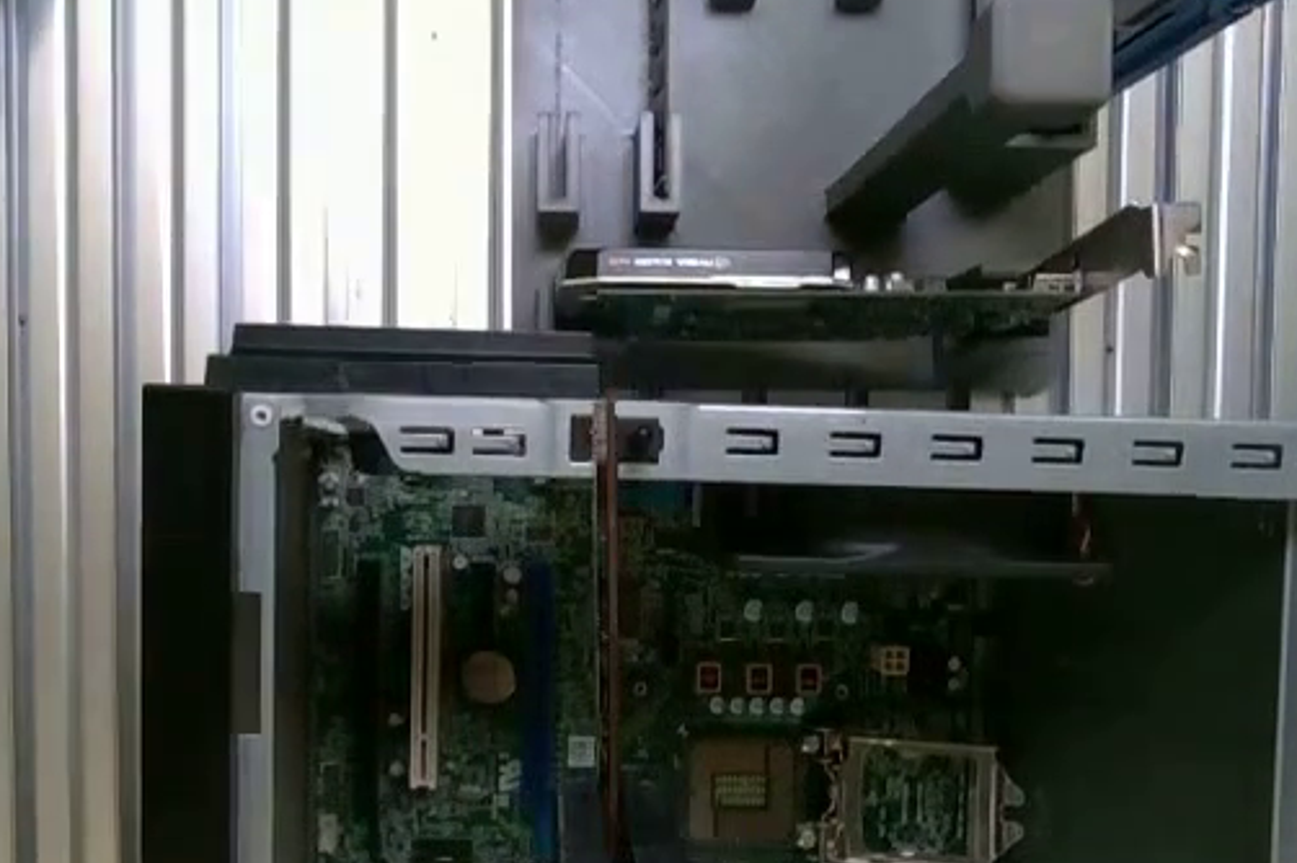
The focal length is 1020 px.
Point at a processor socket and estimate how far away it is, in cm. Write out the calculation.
Location: (915, 799)
Endpoints: (835, 802), (1000, 813)
Span in pixels = √((1000 − 835)² + (813 − 802)²) = 165 px
Real span ≈ 5.6 cm
Distance from the camera = focal length × real span ÷ span in pixels = 1020 × 5.6 ÷ 165 = 34.6 cm
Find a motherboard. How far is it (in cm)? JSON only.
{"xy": [458, 680], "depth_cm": 37.4}
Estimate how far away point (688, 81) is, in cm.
37.5
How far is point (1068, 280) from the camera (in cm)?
30.6
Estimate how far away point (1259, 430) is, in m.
0.219
